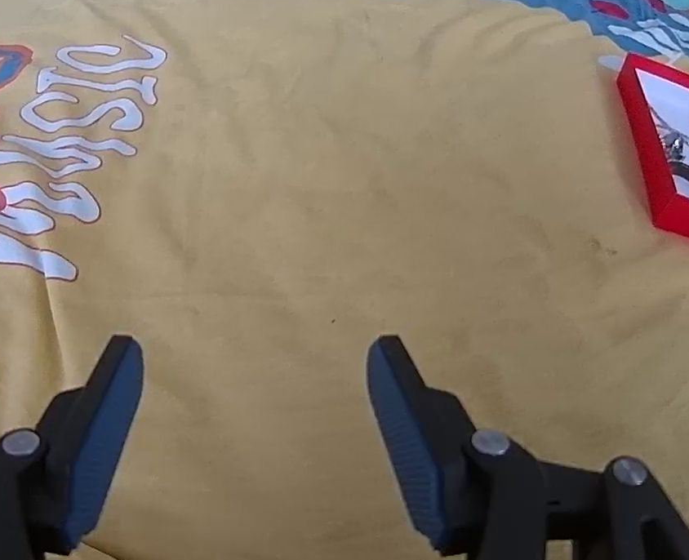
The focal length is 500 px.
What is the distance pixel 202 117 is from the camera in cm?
35.7

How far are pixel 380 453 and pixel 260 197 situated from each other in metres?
0.175

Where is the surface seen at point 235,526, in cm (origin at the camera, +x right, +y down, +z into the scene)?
(-4.3, 11.1, 20.1)

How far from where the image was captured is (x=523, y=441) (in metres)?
0.241

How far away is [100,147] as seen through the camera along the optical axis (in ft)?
1.056

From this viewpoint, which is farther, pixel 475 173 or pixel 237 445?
pixel 475 173

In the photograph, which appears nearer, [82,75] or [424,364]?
[424,364]

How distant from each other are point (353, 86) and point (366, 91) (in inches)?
0.46

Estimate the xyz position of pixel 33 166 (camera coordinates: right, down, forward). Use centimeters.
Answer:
(-21.5, -7.5, 29.3)

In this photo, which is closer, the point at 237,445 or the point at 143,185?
the point at 237,445

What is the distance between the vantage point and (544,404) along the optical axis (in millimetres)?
253

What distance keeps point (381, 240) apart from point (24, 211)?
229 millimetres

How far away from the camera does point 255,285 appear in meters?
0.275

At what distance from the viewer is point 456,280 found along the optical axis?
0.294m

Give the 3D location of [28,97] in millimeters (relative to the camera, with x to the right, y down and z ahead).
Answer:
(-268, -153, 347)

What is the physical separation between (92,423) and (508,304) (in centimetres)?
25.2

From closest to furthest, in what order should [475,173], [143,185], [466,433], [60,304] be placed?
[466,433] → [60,304] → [143,185] → [475,173]

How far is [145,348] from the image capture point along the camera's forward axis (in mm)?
243

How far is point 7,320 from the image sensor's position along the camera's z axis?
234mm

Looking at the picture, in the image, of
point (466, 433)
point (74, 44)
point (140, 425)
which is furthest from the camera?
point (74, 44)

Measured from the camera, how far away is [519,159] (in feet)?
1.186

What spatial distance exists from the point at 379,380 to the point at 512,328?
0.620 ft

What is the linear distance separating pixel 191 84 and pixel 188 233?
0.166 m
